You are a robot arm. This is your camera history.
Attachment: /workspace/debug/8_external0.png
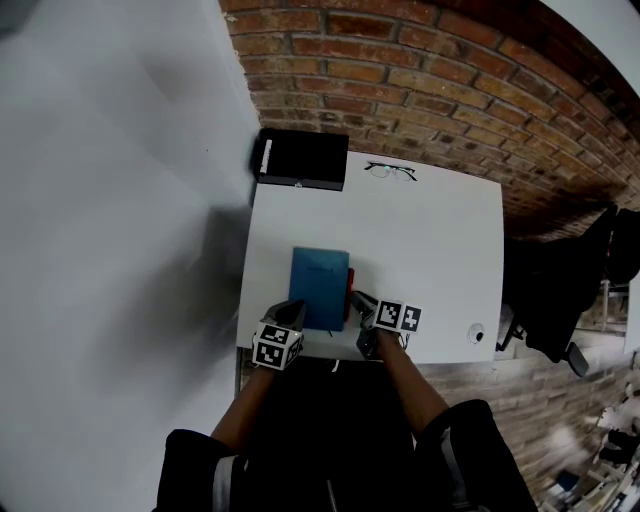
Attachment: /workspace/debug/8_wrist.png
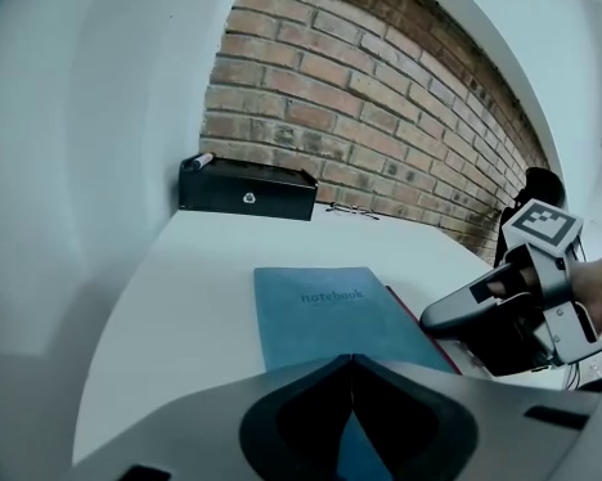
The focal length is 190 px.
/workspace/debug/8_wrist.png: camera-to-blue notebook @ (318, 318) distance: 17 cm.
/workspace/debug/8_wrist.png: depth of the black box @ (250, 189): 34 cm.
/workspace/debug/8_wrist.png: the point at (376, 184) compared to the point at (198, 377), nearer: The point at (198, 377).
